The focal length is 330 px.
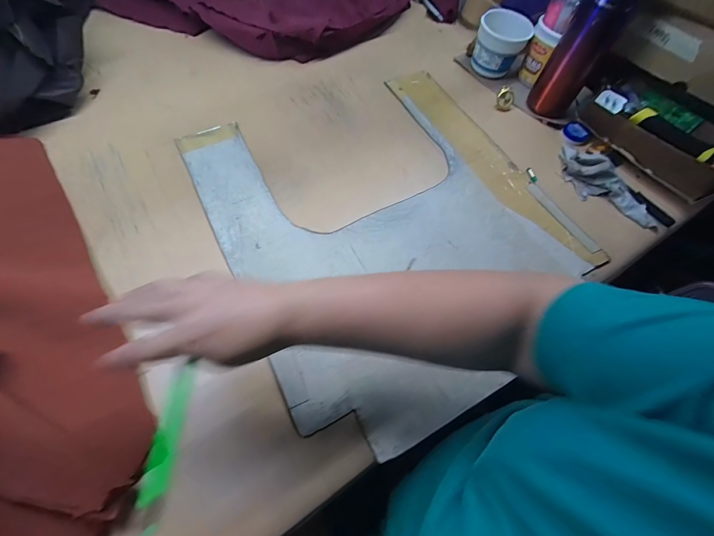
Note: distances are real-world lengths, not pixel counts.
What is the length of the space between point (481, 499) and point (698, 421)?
4.75 inches

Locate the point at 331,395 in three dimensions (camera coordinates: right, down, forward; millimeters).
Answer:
(-27, 136, 350)

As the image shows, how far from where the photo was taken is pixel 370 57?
635 millimetres

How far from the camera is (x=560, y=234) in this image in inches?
18.61

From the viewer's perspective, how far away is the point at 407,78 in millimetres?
608

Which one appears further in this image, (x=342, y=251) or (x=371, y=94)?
(x=371, y=94)

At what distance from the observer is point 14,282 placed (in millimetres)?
330

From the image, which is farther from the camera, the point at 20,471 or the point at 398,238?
the point at 398,238

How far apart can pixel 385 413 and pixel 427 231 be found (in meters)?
0.241

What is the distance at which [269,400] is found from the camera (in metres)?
0.344

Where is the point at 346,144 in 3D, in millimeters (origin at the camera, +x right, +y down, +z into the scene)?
(-17, -195, 517)

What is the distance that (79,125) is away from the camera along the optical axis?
49.9 cm

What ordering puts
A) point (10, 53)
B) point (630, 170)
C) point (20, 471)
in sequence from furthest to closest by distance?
point (630, 170)
point (10, 53)
point (20, 471)

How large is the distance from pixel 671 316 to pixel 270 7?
0.783 m

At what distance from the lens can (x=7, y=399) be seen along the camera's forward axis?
0.927ft

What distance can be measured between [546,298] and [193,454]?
333mm

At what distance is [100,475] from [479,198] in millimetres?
540

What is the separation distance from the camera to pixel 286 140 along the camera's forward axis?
51.7cm

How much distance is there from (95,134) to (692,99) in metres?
0.886

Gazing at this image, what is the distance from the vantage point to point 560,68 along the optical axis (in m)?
0.530

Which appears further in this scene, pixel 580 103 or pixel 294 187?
pixel 580 103

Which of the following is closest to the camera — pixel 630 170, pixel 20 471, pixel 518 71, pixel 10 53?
pixel 20 471

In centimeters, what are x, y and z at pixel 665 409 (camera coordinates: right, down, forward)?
(15.0, 6.9, 16.0)
